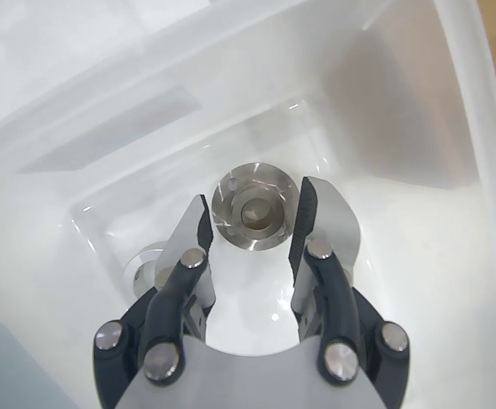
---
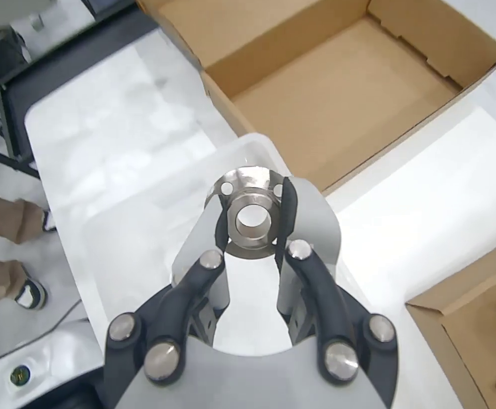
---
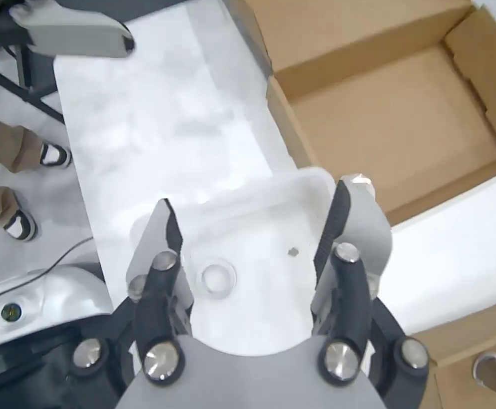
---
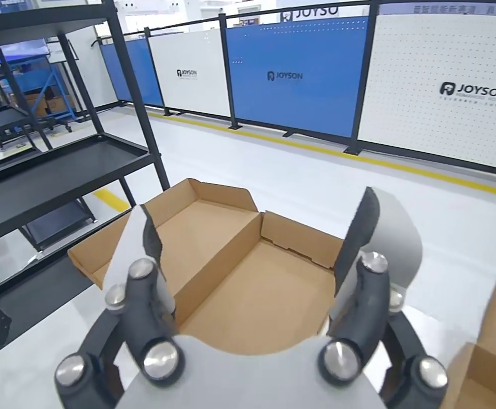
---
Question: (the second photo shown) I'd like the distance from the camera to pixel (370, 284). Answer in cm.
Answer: Somewhere near 26.4 cm.

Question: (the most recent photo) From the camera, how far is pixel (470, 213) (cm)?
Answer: 116.8 cm or so.

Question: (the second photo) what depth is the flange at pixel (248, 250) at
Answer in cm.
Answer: That's 12.9 cm.

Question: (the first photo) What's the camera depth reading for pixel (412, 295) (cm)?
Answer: It's roughly 17.4 cm from the lens.

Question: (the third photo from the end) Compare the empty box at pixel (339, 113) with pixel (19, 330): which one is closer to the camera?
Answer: The empty box at pixel (339, 113) is nearer.

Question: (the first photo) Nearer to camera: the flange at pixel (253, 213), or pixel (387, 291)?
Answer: The nearer one is the flange at pixel (253, 213).

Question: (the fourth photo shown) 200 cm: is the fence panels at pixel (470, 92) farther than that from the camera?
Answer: no

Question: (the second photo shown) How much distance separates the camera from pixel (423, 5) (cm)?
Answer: Roughly 26.5 cm from the viewpoint.

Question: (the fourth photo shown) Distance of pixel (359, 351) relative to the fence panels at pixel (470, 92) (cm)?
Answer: I get 185.2 cm.

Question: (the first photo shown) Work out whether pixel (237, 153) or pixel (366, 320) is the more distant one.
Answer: Farther: pixel (237, 153)

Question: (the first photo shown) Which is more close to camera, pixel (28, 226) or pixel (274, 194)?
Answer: The closer one is pixel (274, 194).

